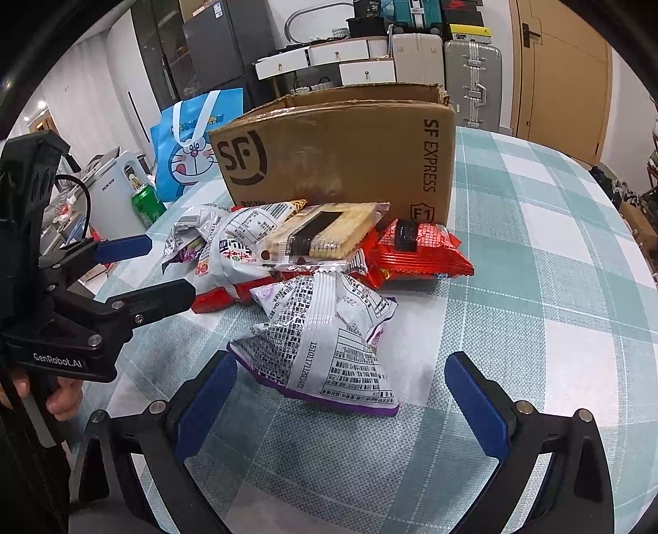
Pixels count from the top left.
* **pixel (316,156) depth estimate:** 18.4 centimetres.
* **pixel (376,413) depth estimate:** 12.1 centimetres.
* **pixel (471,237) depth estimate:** 21.0 centimetres.
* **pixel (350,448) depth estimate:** 12.0 centimetres.
